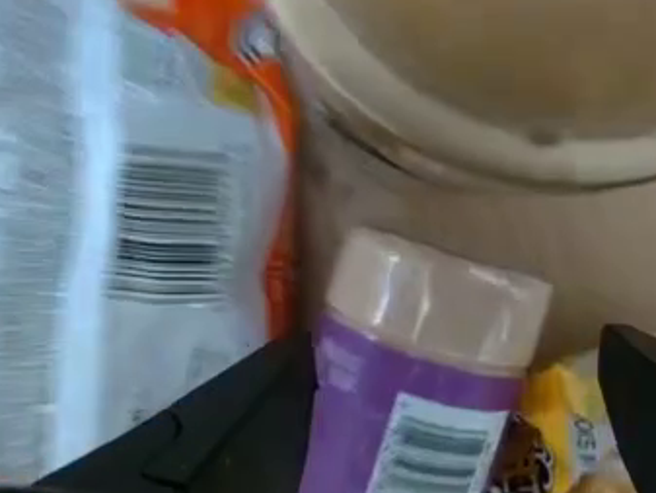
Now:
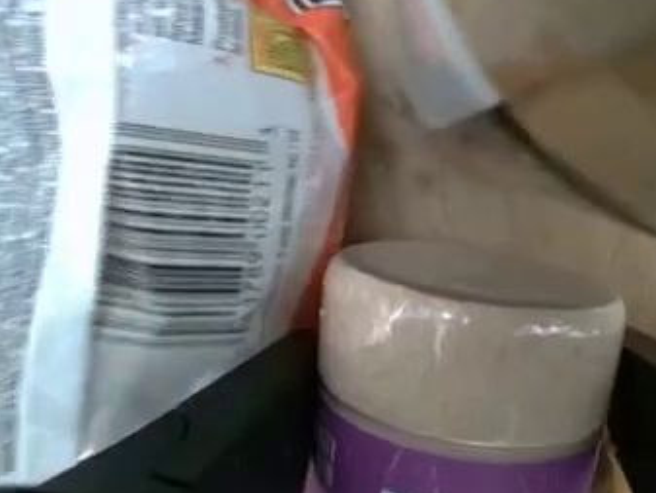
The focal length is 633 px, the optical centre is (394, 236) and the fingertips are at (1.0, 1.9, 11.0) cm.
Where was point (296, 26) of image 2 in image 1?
[247, 74]
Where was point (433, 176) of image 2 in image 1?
[353, 185]
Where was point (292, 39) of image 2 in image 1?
[243, 83]
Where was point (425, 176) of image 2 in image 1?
[348, 186]
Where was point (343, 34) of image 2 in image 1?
[281, 80]
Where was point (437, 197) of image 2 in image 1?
[359, 200]
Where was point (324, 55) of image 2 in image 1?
[268, 94]
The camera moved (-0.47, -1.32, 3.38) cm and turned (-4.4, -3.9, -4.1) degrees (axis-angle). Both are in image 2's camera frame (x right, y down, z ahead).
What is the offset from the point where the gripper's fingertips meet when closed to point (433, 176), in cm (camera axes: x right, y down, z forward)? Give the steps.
Match in image 1: (353, 185)
Lens distortion: small
Without the rotation = (353, 185) rotated by (4.4, 3.9, 4.1) degrees = (401, 135)
Disparity in y = 135 - 176 = -41 px
Pixels from centre = 135 - 236 = -101 px
Depth = (focal length * move down - pixels from centre * move ahead) / disparity = (633 * (-1.32) - (-101) * 3.38) / (-41) = (-835.56 - (-341.38)) / (-41) = -494.18 / (-41) = 12.1 cm
Right of the camera = (x - centre x) * depth / focal length = (433 - 394) * 12.1 / 633 = 0.7 cm
Down from the camera = (y - centre y) * depth / focal length = (176 - 236) * 12.1 / 633 = -1.1 cm
Offset = (right, down, depth) - fingertips = (0.7, -1.1, 12.1) - (1.0, 1.9, 11.0) = (-0.3, -3.0, 1.1) cm
Between the fingers? no
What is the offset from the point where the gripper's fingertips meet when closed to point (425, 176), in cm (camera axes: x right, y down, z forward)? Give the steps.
Match in image 1: (348, 186)
Lens distortion: small
Without the rotation = (348, 186) rotated by (4.4, 3.9, 4.1) degrees = (396, 135)
Disparity in y = 135 - 176 = -41 px
Pixels from centre = 135 - 236 = -101 px
Depth = (focal length * move down - pixels from centre * move ahead) / disparity = (633 * (-1.32) - (-101) * 3.38) / (-41) = (-835.56 - (-341.38)) / (-41) = -494.18 / (-41) = 12.1 cm
Right of the camera = (x - centre x) * depth / focal length = (425 - 394) * 12.1 / 633 = 0.6 cm
Down from the camera = (y - centre y) * depth / focal length = (176 - 236) * 12.1 / 633 = -1.1 cm
Offset = (right, down, depth) - fingertips = (0.6, -1.1, 12.1) - (1.0, 1.9, 11.0) = (-0.4, -3.0, 1.1) cm
Between the fingers? no
